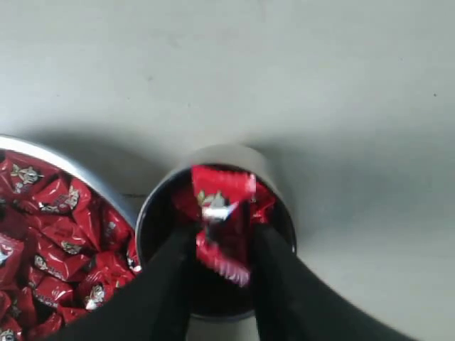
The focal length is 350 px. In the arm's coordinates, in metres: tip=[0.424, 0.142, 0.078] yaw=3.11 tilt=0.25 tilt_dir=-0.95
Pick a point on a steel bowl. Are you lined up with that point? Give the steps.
Steel bowl: at (220, 301)
Going straight down, the gripper lands at: (224, 248)
Offset right in the image ≈ -0.005 m
Offset up in the image ≈ -0.036 m
Image right, in the arm's axes = (cos(yaw), sin(yaw)) = (cos(3.11), sin(3.11)) = (-1.000, 0.032)
Image up, in the arm's axes = (-sin(yaw), cos(yaw)) = (-0.032, -1.000)
Move = offset right × image right + offset up × image up = -0.005 × (-1.000, 0.032) + (-0.036) × (-0.032, -1.000) = (0.006, 0.036) m
New position = tip + move = (0.424, 0.142) + (0.006, 0.036) = (0.430, 0.178) m
Distance to move = √(0.006² + 0.036²) = 0.036 m
Lined up (within 0.02 m)? 0.036 ≥ 0.02, so no
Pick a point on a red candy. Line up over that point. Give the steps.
Red candy: at (52, 291)
Going straight down, the gripper lands at: (224, 248)
Offset right in the image ≈ -0.118 m
Offset up in the image ≈ -0.071 m
Image right, in the arm's axes = (cos(yaw), sin(yaw)) = (cos(3.11), sin(3.11)) = (-1.000, 0.032)
Image up, in the arm's axes = (-sin(yaw), cos(yaw)) = (-0.032, -1.000)
Move = offset right × image right + offset up × image up = -0.118 × (-1.000, 0.032) + (-0.071) × (-0.032, -1.000) = (0.120, 0.067) m
New position = tip + move = (0.424, 0.142) + (0.120, 0.067) = (0.544, 0.209) m
Distance to move = √(0.120² + 0.067²) = 0.137 m
Lined up to begin with (within 0.02 m)? 0.137 ≥ 0.02, so no
